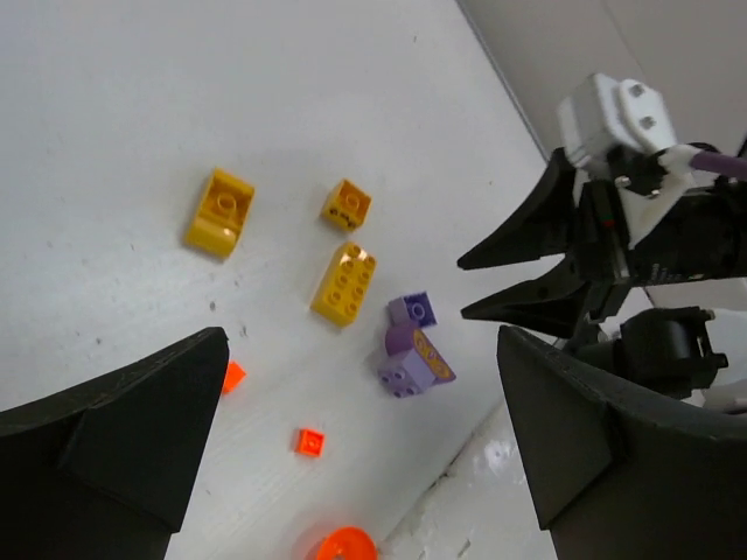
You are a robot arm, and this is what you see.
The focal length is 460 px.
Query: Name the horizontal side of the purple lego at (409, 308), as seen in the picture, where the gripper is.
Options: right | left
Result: left
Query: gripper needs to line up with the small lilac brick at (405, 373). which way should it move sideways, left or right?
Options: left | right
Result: right
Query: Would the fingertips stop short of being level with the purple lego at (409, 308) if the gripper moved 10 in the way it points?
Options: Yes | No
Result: No
